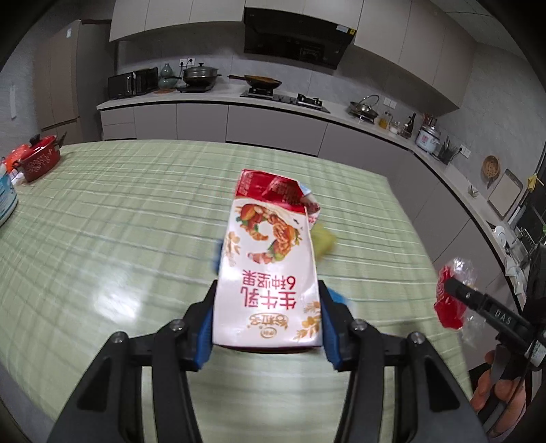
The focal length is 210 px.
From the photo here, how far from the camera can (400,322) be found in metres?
0.225

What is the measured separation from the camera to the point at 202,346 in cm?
7.3

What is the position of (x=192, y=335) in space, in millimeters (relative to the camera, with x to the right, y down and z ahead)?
(-30, 41, 73)

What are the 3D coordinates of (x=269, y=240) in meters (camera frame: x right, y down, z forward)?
(0.002, 0.005, 0.120)

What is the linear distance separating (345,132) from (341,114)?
0.664ft

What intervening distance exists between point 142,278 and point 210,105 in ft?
5.128

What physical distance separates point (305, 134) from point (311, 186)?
51.45 inches

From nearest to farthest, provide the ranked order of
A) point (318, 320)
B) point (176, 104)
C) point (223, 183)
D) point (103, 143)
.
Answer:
point (318, 320) → point (223, 183) → point (103, 143) → point (176, 104)

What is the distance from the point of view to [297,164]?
0.478 metres

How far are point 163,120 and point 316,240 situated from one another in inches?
68.67

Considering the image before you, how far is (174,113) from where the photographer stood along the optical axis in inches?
54.08

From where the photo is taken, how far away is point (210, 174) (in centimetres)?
39.5

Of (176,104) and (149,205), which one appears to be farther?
(176,104)

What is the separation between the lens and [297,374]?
171 millimetres

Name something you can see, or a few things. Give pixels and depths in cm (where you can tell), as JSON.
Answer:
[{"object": "red pot", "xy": [39, 162]}, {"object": "green checked table", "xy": [119, 204], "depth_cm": 29.7}, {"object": "bag", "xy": [449, 306]}]

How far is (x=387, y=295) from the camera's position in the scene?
0.257 metres

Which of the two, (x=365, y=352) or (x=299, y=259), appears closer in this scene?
(x=365, y=352)

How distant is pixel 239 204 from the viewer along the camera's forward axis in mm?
130
